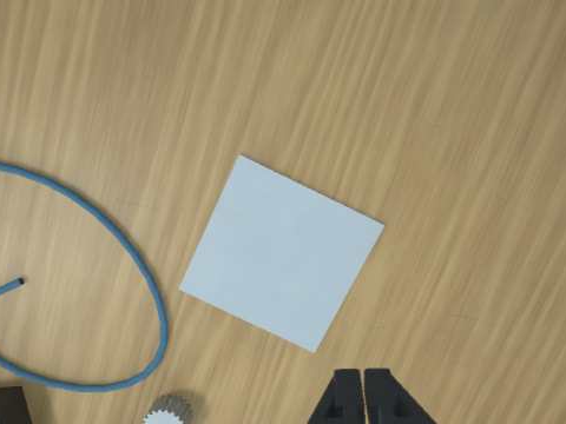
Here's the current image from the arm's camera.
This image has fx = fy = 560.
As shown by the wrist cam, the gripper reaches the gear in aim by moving down.
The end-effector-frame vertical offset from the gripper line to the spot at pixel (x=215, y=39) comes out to 10.2 cm up.
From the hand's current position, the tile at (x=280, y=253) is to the left.
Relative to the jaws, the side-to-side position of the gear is 11.4 cm to the left.
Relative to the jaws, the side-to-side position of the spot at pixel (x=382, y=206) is 2.9 cm to the right.
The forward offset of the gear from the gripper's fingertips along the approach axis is 20.0 cm.
